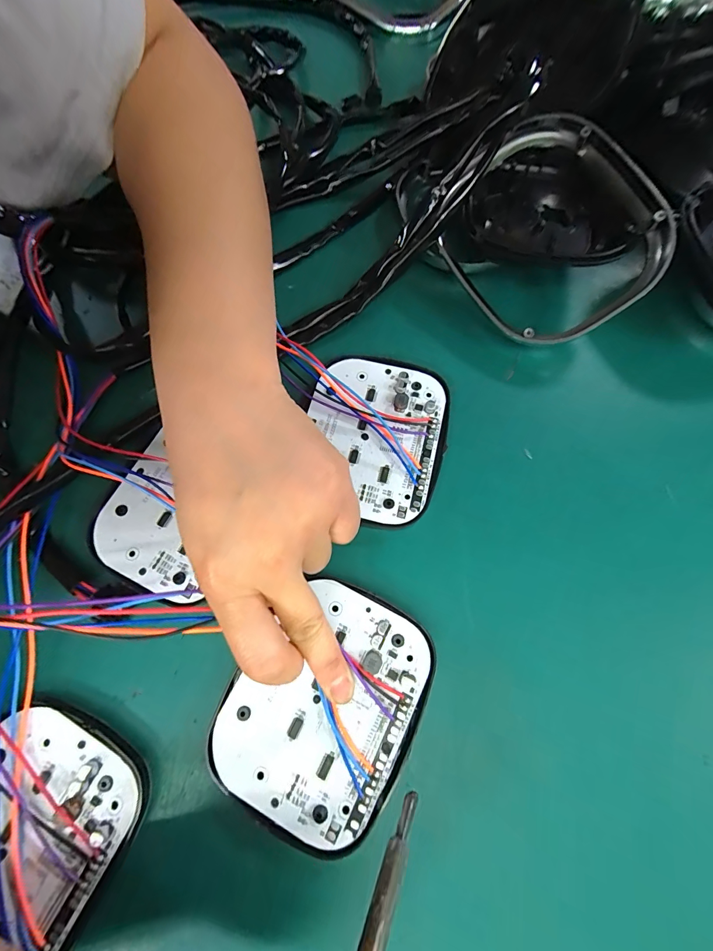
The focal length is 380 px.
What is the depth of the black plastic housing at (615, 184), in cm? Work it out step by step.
Edge pixels: (484, 316), (637, 163)
True size ≈ 14.3 cm
Apparent size = √((637 - 484)² + (316 - 163)²) = 216 px
Distance = focal length × true size / apparent size = 380 × 14.3 / 216 = 25.2 cm
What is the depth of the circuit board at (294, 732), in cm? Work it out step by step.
Edge pixels: (379, 600), (266, 824)
True size ≈ 12.2 cm
Apparent size = √((379 - 266)² + (824 - 600)²) = 251 px
Distance = focal length × true size / apparent size = 380 × 12.2 / 251 = 18.5 cm
